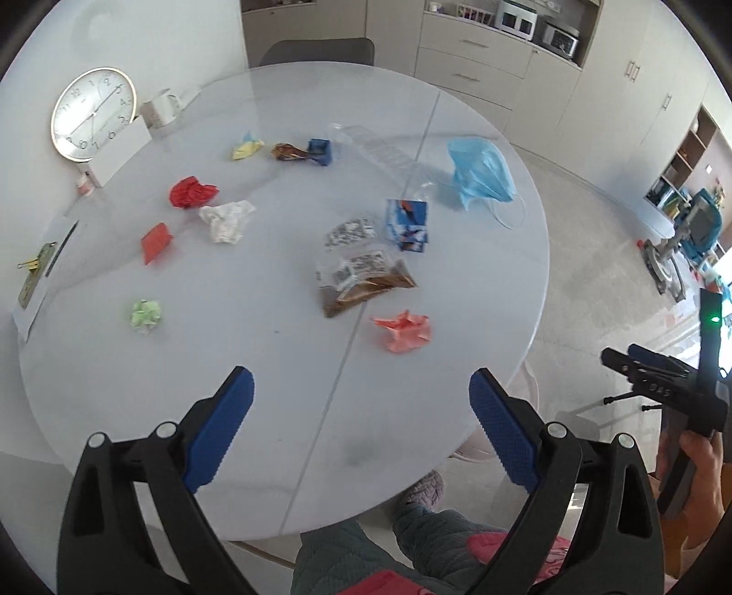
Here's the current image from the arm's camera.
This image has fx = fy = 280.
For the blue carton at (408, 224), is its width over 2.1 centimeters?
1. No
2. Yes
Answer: 2
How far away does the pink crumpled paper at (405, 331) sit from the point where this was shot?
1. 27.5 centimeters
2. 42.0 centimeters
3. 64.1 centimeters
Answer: 1
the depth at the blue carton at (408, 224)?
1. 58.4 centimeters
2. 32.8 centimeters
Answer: 2
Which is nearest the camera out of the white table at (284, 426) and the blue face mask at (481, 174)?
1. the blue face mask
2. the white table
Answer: 2
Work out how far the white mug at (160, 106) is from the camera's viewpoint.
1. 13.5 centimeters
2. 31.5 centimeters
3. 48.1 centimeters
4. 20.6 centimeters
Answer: 3
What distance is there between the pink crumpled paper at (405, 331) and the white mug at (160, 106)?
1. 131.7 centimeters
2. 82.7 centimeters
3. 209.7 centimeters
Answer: 2
